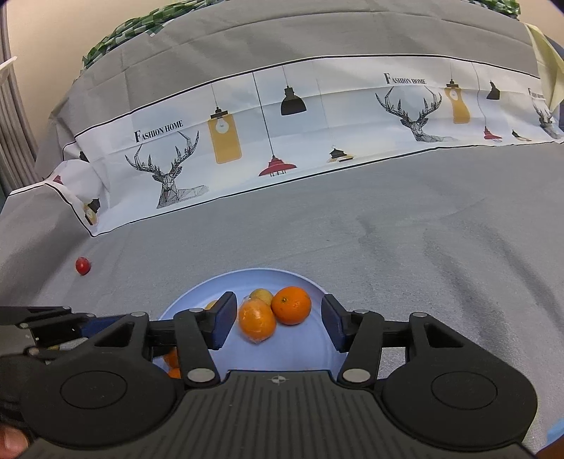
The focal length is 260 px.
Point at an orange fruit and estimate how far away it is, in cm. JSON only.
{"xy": [290, 305], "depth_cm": 24.1}
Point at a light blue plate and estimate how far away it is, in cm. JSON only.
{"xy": [304, 346], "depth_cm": 22.8}
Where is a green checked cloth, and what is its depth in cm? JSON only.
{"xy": [106, 43], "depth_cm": 48.5}
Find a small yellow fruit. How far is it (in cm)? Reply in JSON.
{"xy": [261, 293], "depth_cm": 26.4}
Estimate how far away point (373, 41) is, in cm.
47.6
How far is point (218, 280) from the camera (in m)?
0.29
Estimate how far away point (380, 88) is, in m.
0.52
